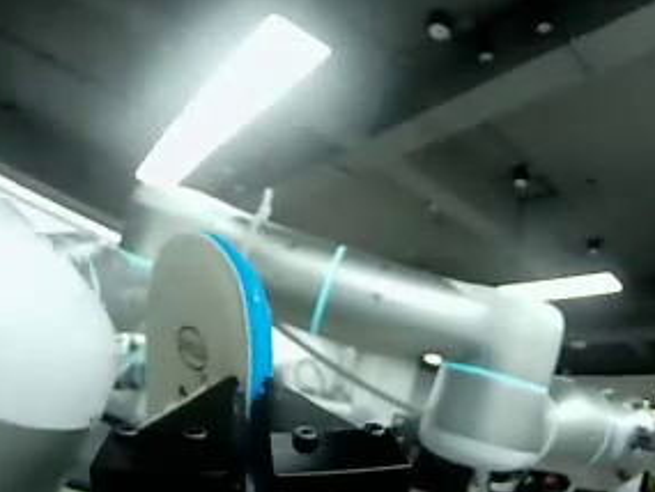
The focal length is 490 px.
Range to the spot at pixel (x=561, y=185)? about 9.7 ft
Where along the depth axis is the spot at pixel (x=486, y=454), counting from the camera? about 1.5 ft
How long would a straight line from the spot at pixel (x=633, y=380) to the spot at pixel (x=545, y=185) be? about 11.5 ft
